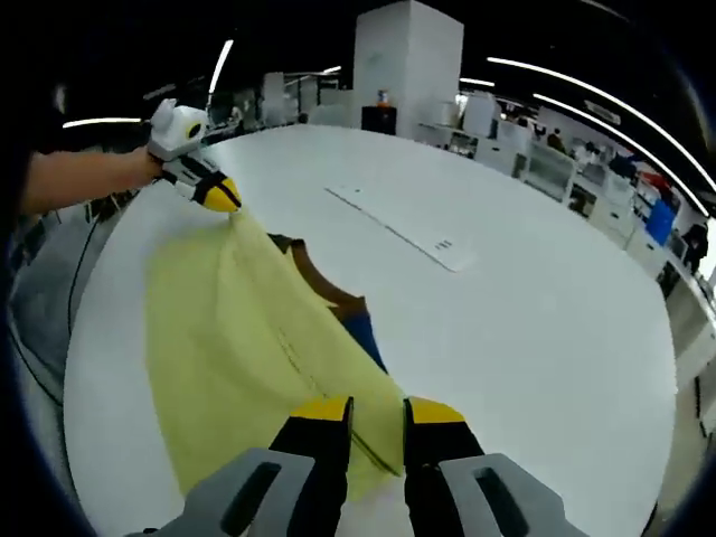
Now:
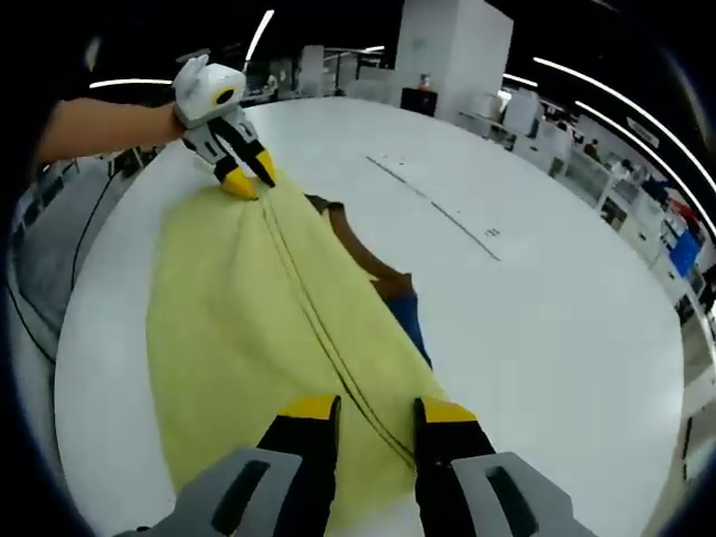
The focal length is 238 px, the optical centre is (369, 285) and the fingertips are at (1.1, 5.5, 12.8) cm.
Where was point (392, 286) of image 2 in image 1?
[348, 310]
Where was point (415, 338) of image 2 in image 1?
[372, 351]
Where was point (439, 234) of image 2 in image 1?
[392, 255]
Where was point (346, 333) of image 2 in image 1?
[311, 353]
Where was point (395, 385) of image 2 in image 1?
[365, 398]
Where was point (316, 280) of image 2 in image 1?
[284, 310]
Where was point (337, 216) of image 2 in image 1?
[299, 252]
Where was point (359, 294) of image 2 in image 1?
[322, 320]
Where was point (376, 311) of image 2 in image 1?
[337, 333]
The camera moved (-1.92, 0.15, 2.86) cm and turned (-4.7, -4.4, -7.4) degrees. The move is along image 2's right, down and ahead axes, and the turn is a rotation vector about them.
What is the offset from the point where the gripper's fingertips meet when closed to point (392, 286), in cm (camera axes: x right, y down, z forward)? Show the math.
In image 1: (348, 310)
Lens distortion: small
Without the rotation = (348, 310) rotated by (4.7, 4.4, 7.4) degrees = (365, 289)
Parallax in x = 365 - 392 = -27 px
Pixels from centre = 365 - 369 = -4 px
Depth = (focal length * move right - pixels from centre * move ahead) / parallax = (238 * (-1.92) - (-4) * 2.86) / (-27) = (-456.96 - (-11.44)) / (-27) = -445.52 / (-27) = 16.5 cm
Right of the camera = (x - centre x) * depth / focal length = (392 - 369) * 16.5 / 238 = 1.6 cm
Down from the camera = (y - centre y) * depth / focal length = (286 - 285) * 16.5 / 238 = 0.1 cm
From the fingertips = (right, down, depth) - fingertips = (1.6, 0.1, 16.5) - (1.1, 5.5, 12.8) = (0.5, -5.4, 3.7) cm
Is that point where the fingertips would close? no
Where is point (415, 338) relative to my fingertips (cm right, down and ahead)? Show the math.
In image 1: (372, 351)
Lens distortion: small
Without the rotation = (372, 351) rotated by (4.7, 4.4, 7.4) degrees = (383, 332)
Parallax in x = 383 - 415 = -32 px
Pixels from centre = 383 - 369 = 14 px
Depth = (focal length * move right - pixels from centre * move ahead) / parallax = (238 * (-1.92) - 14 * 2.86) / (-32) = (-456.96 - 40.04) / (-32) = -497 / (-32) = 15.5 cm
Right of the camera ~ 3.1 cm
Down from the camera ~ 3.6 cm
From the fingertips = (right, down, depth) - fingertips = (3.1, 3.6, 15.5) - (1.1, 5.5, 12.8) = (2.0, -1.9, 2.7) cm
Is that point where the fingertips would close? no
